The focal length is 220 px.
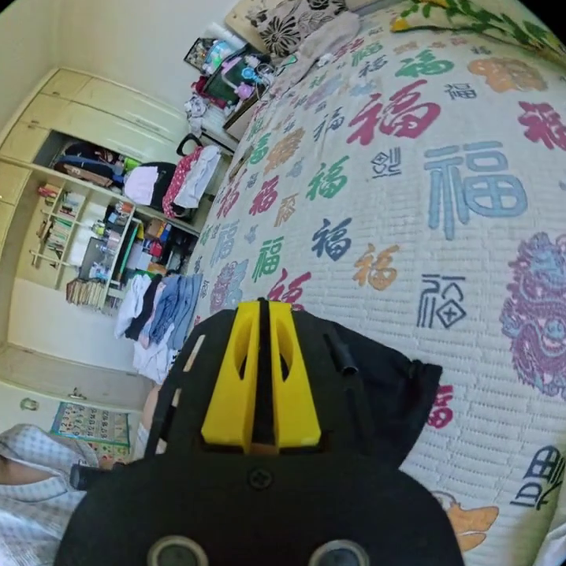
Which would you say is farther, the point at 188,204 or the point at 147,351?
the point at 188,204

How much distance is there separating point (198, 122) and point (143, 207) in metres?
1.042

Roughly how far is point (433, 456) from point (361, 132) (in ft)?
1.808

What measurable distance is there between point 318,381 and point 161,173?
2119 mm

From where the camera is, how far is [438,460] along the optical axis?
0.146 metres

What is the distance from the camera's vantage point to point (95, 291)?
6.011 feet

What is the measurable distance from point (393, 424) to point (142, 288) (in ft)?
2.684

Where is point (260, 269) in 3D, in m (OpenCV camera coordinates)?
(-0.051, -0.030, 0.502)

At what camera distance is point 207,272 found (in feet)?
2.466

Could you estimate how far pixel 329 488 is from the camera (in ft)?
0.125

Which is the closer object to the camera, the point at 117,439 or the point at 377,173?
the point at 377,173

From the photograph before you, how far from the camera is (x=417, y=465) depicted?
15.8cm

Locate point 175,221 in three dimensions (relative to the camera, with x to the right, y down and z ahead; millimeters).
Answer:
(-1171, -708, 2235)

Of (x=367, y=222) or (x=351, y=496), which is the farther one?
(x=367, y=222)

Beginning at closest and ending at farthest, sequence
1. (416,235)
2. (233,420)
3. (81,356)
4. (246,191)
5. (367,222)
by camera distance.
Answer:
1. (233,420)
2. (416,235)
3. (367,222)
4. (246,191)
5. (81,356)

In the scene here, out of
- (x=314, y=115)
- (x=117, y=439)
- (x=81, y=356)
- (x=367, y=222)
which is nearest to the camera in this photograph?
(x=367, y=222)

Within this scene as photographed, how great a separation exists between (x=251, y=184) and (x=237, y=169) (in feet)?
0.849

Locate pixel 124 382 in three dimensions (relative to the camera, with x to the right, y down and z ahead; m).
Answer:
(-2.000, 1.215, 2.153)

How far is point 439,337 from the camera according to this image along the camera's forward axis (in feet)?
0.662

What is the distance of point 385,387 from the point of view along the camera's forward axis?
0.719ft

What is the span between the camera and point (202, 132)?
171.8cm

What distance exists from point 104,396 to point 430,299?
9.359ft

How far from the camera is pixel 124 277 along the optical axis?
208.0 centimetres
